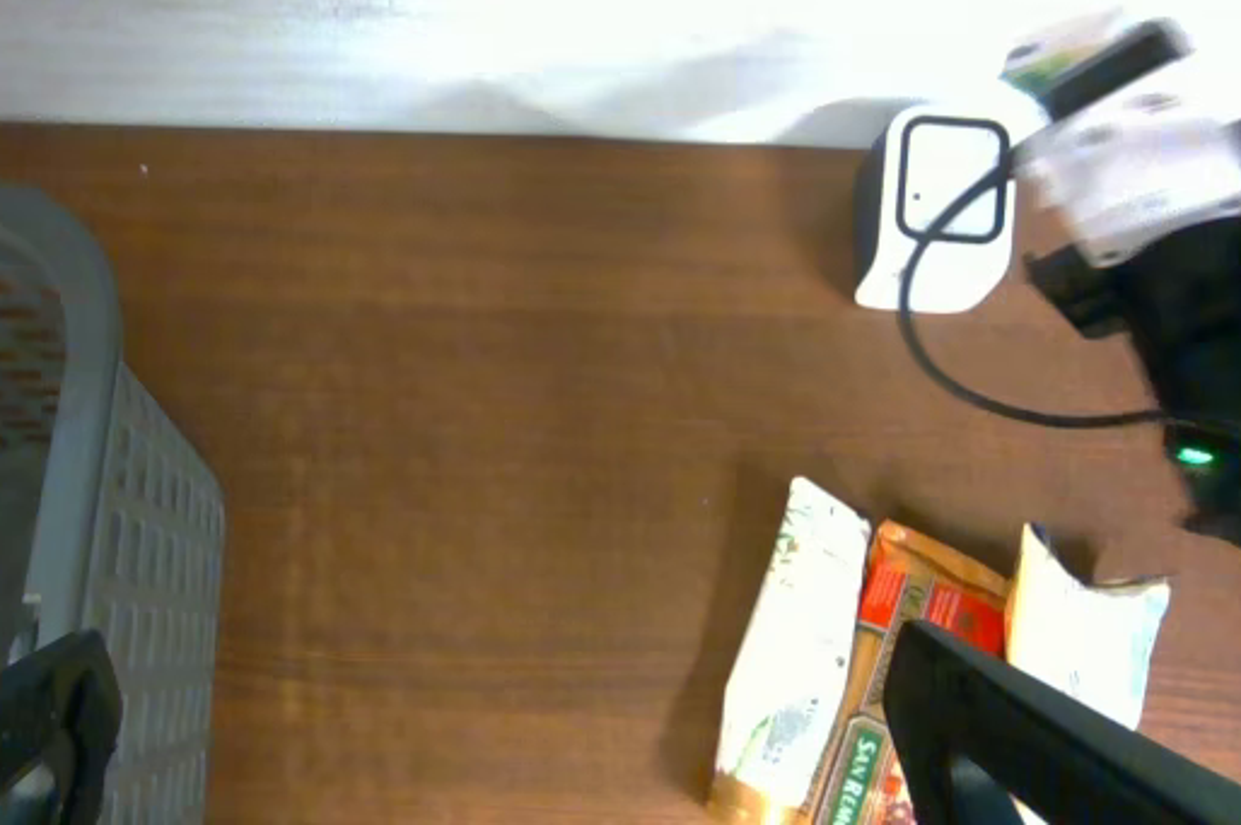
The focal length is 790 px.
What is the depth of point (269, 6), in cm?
51.9
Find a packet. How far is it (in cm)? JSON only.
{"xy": [790, 659], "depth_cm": 47.2}
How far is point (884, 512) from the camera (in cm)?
53.8
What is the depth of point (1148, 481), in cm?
54.4
